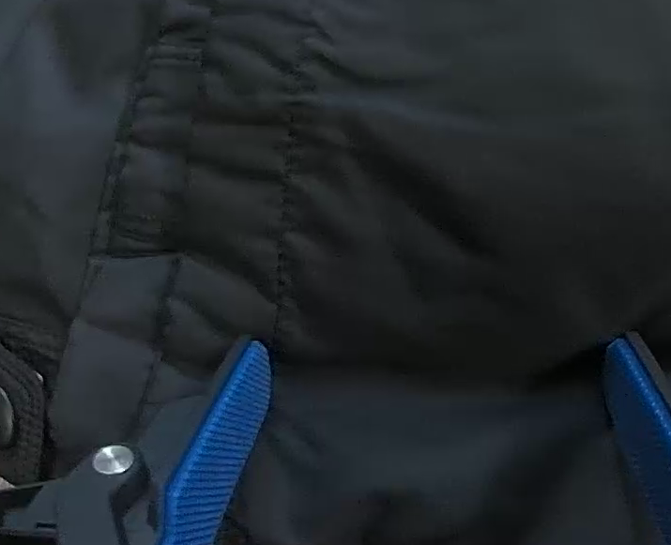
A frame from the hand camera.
**Question:** does the spot at (632, 417) sit further than 200 millimetres away from the lens
**Answer:** nope

**Question:** Camera distance of the spot at (495, 300)? (in millimetres) Use a full sentence.
**Answer:** The camera sees the spot at (495, 300) at a depth of 108 millimetres.

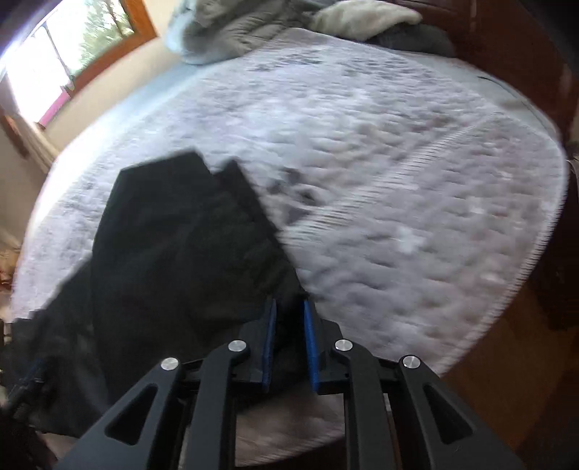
**Question:** does the spot at (306, 115) sit further than 100 millimetres away from the lens
**Answer:** yep

**Question:** Camera distance of the spot at (455, 357)? (in millimetres) Use a full sentence.
**Answer:** The camera sees the spot at (455, 357) at a depth of 106 millimetres.

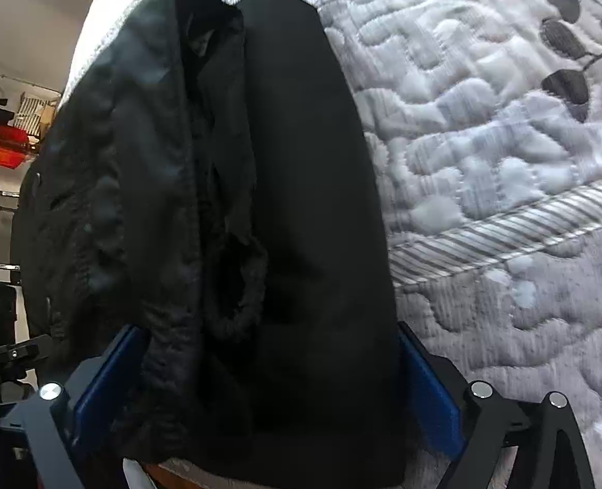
**Question:** does the spot at (414, 116) sit further than 50 millimetres away from the lens
**Answer:** yep

**Question:** Camera distance of the spot at (192, 168)? (in millimetres) Use a full sentence.
**Answer:** The camera sees the spot at (192, 168) at a depth of 74 millimetres.

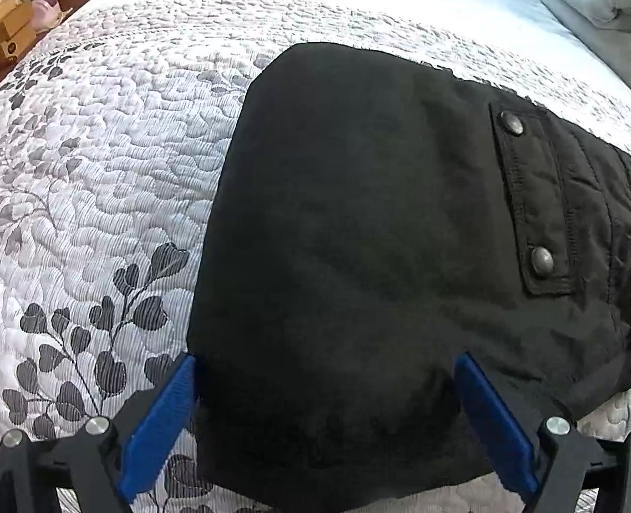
**Question:** does the spot at (325, 301) sit further than 57 millimetres away from the lens
**Answer:** yep

**Question:** Camera distance of the spot at (98, 271)? (in millimetres) Use a full sentence.
**Answer:** The camera sees the spot at (98, 271) at a depth of 186 millimetres.

